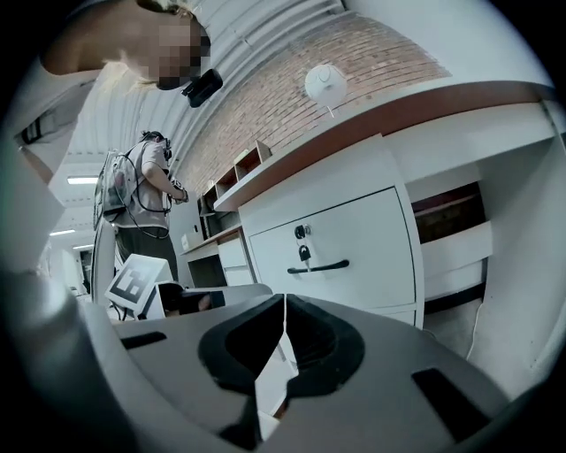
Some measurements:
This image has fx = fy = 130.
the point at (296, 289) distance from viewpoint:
25 cm
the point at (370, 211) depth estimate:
17 cm
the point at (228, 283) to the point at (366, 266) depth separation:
48 cm
